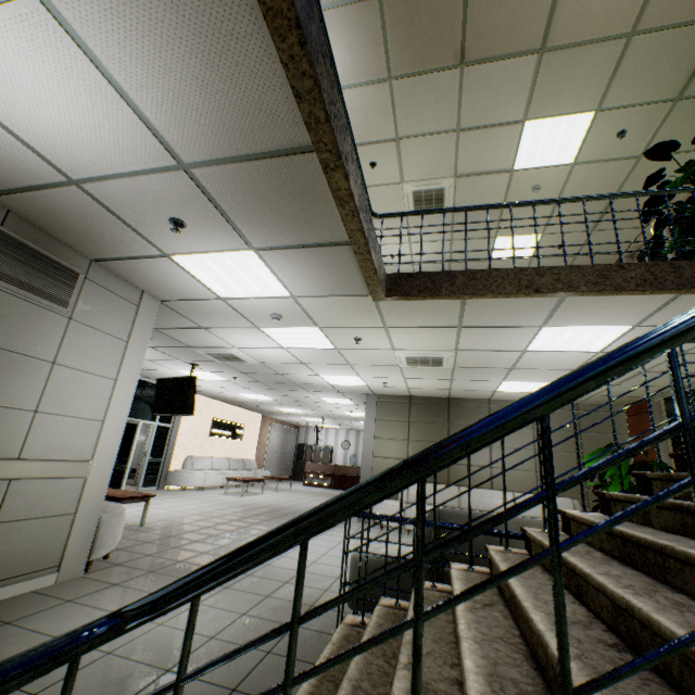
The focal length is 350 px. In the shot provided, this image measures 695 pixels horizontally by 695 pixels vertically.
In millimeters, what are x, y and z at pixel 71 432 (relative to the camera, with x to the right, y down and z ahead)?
(-2919, 900, 3670)

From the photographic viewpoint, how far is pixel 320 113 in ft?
6.14

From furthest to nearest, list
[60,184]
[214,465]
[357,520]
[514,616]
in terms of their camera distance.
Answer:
1. [214,465]
2. [357,520]
3. [60,184]
4. [514,616]

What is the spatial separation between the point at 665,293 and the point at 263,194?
12.2 feet

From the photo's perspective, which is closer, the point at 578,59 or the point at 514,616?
the point at 514,616

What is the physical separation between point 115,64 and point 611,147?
7.12 meters

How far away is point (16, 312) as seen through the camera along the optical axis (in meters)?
3.19

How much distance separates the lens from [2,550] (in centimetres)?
310

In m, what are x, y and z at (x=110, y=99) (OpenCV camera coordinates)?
(-1.37, -1.43, 2.00)

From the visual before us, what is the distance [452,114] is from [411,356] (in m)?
3.92

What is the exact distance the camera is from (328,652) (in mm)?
2412

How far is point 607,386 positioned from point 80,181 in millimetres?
4640

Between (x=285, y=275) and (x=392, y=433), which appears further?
(x=392, y=433)

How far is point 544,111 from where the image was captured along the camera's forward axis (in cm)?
532

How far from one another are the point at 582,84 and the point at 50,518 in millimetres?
8447

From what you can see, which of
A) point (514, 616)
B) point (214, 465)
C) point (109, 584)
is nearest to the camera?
point (514, 616)

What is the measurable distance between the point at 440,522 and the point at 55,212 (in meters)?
4.47

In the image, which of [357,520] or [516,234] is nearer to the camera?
[516,234]

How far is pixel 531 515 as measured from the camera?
7750mm

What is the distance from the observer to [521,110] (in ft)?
17.5

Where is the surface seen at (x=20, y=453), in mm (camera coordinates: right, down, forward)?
(-3038, 982, 3225)

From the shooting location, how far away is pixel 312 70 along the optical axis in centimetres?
167

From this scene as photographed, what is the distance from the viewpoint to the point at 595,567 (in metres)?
1.75
